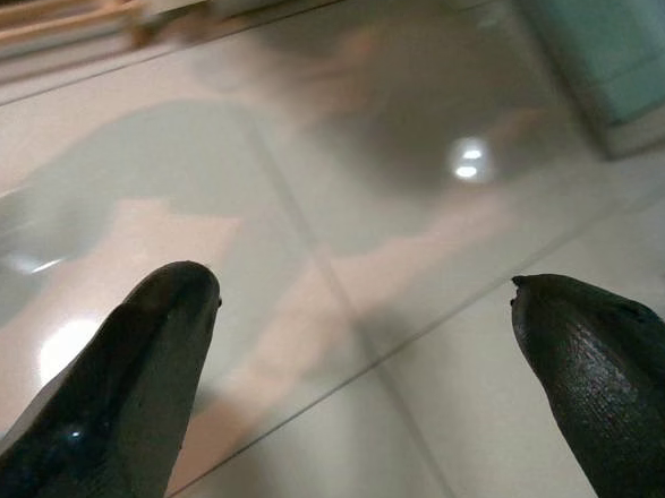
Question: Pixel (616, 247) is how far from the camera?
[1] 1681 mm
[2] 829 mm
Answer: [2]

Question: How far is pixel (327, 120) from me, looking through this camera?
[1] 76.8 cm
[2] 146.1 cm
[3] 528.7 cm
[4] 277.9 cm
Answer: [1]

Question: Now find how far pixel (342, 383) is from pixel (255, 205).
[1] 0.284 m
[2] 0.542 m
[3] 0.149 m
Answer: [1]

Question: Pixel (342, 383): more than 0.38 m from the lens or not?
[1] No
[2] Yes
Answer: [2]

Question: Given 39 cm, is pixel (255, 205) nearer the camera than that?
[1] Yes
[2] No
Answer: [2]

